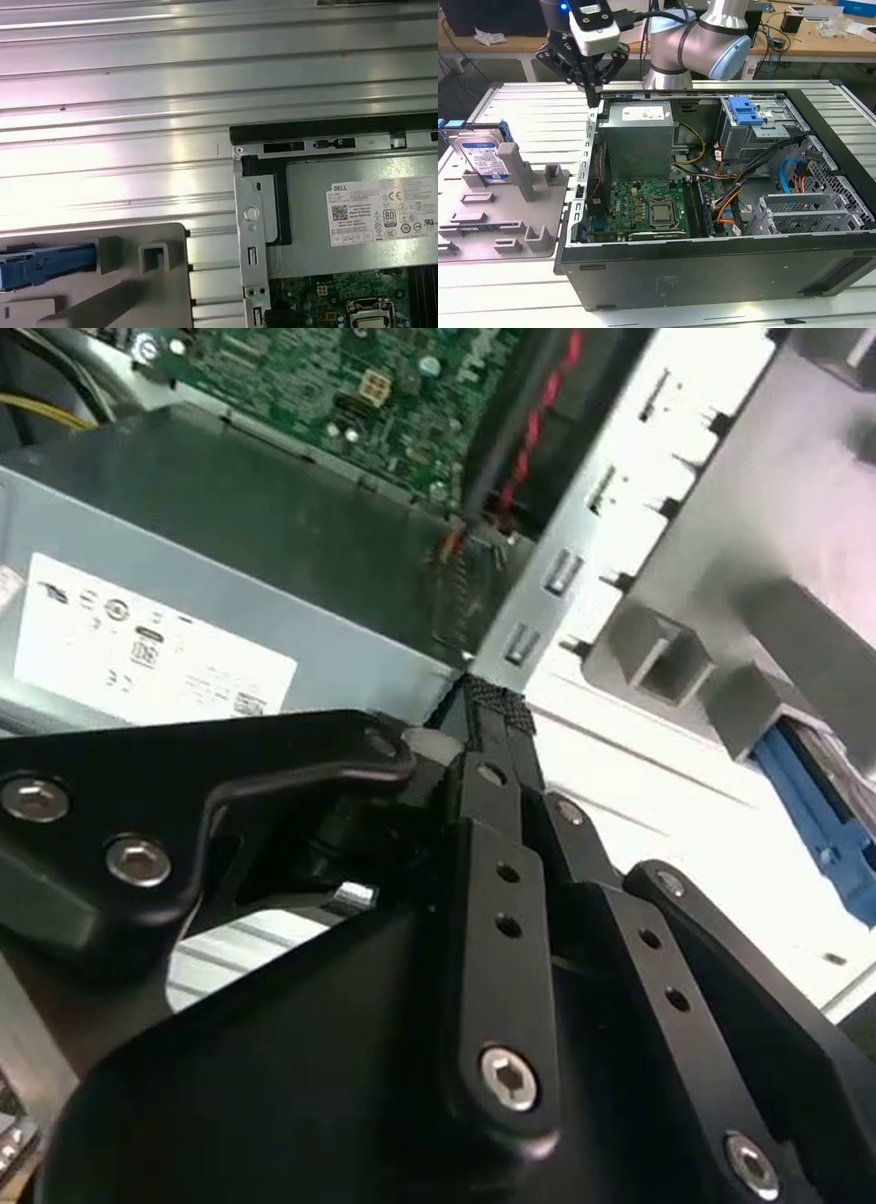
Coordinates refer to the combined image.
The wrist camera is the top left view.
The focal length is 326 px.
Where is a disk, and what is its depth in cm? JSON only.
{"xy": [49, 265], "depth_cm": 25.5}
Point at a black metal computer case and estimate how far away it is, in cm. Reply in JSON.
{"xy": [368, 133], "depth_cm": 21.3}
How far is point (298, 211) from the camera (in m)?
0.220
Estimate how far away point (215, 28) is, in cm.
38.5
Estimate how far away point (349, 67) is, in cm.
38.5
